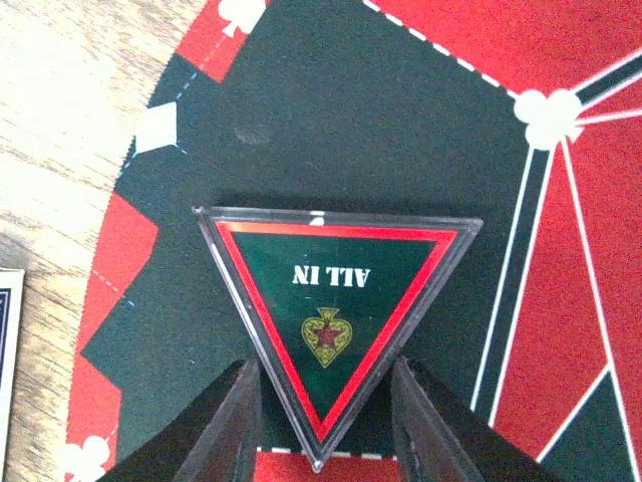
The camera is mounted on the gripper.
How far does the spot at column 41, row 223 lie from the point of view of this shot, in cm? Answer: 11 centimetres
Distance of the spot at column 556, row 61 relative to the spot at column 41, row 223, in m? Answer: 0.15 metres
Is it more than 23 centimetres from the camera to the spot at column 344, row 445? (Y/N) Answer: N
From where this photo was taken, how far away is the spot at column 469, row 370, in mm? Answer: 96 millimetres
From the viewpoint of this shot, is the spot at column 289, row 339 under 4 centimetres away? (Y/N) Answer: N
